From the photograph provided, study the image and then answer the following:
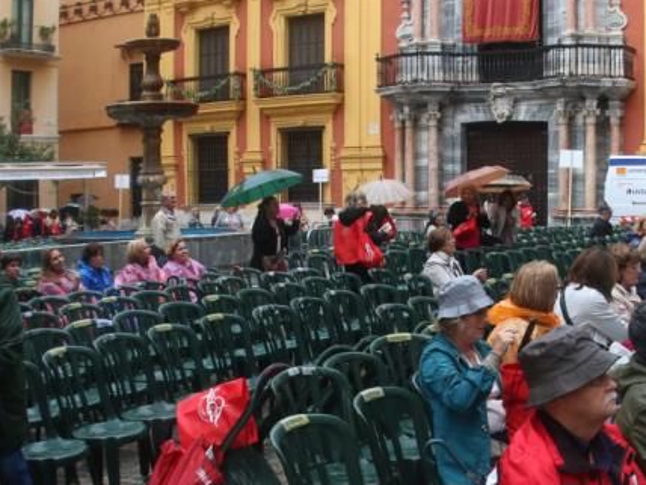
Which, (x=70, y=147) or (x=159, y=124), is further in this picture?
(x=70, y=147)

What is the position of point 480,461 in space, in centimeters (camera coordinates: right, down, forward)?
(71, 99, 494)

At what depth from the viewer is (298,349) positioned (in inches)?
349

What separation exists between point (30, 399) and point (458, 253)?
300 inches

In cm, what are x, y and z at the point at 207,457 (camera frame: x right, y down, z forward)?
(-55, 103, 540)

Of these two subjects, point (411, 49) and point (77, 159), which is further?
point (77, 159)

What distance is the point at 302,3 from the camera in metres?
32.6

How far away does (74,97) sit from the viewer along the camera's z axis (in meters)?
42.2

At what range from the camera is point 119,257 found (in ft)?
60.4

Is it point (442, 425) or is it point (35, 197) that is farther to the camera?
point (35, 197)

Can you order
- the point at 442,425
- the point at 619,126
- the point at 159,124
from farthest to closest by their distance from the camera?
the point at 619,126
the point at 159,124
the point at 442,425

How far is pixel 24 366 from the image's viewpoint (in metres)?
6.30

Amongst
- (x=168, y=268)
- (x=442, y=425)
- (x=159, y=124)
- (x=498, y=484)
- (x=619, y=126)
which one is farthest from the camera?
(x=619, y=126)

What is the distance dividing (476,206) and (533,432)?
41.3 feet

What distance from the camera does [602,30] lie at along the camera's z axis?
27.8m

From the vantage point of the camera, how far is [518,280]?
5613mm

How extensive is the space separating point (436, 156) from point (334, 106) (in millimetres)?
3657

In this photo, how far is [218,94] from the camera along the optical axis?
3405cm

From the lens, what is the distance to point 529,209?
1029 inches

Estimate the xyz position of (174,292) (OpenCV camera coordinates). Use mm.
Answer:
(-1368, 474, 10671)

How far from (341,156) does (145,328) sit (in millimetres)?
22726

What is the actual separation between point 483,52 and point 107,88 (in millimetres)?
16570

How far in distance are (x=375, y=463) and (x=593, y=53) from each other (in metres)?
24.0
